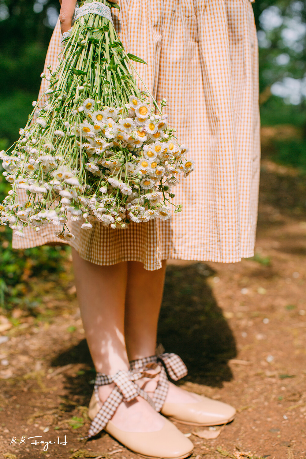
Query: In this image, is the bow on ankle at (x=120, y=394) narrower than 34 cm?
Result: Yes
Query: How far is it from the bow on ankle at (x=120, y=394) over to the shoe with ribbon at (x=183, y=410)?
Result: Roughly 16.0 cm
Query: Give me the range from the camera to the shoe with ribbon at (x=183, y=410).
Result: Roughly 115.0 cm
